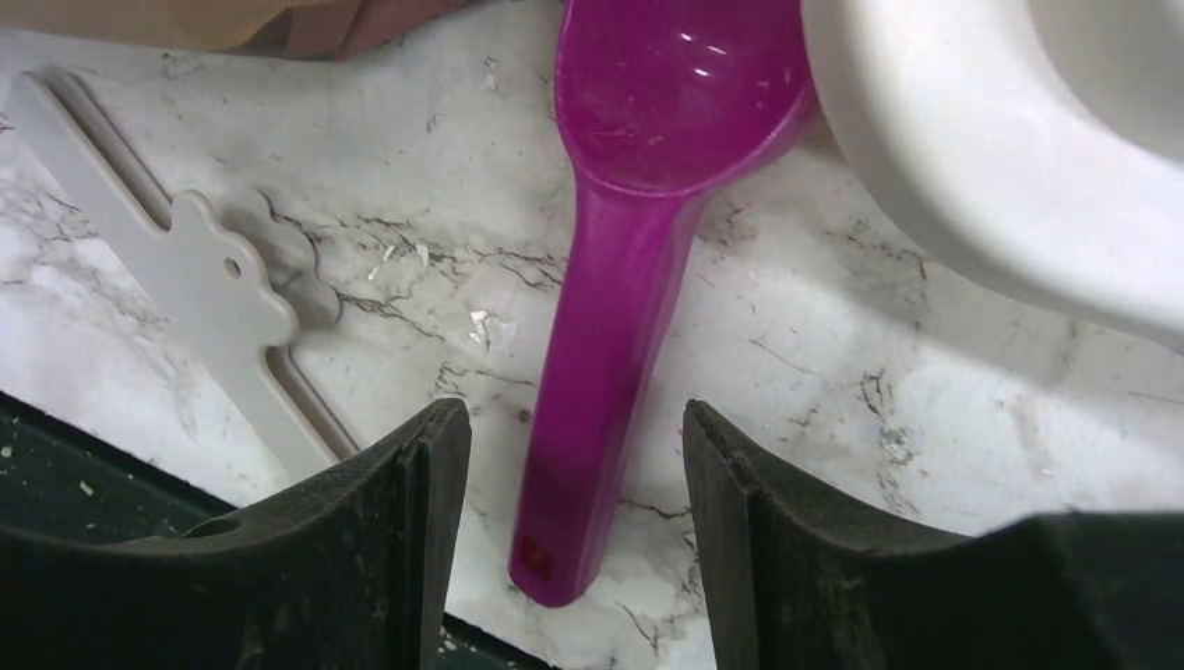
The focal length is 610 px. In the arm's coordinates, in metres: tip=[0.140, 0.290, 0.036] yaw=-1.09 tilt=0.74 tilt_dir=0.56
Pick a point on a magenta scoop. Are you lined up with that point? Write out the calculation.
Magenta scoop: pixel (630, 293)
Where the gripper would land if lowered vertically: (574, 415)
Gap right in the image ≈ 0.013 m
Gap up in the image ≈ 0.030 m
Image right, in the arm's axes = (cos(yaw), sin(yaw)) = (cos(-1.09), sin(-1.09)) = (0.462, -0.887)
Image up, in the arm's axes = (-sin(yaw), cos(yaw)) = (0.887, 0.462)
Move = gap right · image right + gap up · image up = 0.013 · (0.462, -0.887) + 0.030 · (0.887, 0.462) = (0.033, 0.002) m
Target = tip + move = (0.140, 0.290) + (0.033, 0.002) = (0.173, 0.292) m
Length of the move = √(0.033² + 0.002²) = 0.033 m
Lined up (within 0.02 m)? 0.033 ≥ 0.02, so no
